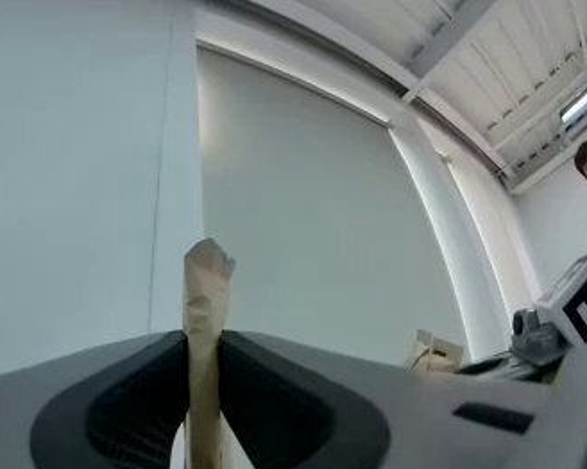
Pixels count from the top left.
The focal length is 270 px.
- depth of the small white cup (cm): not in view
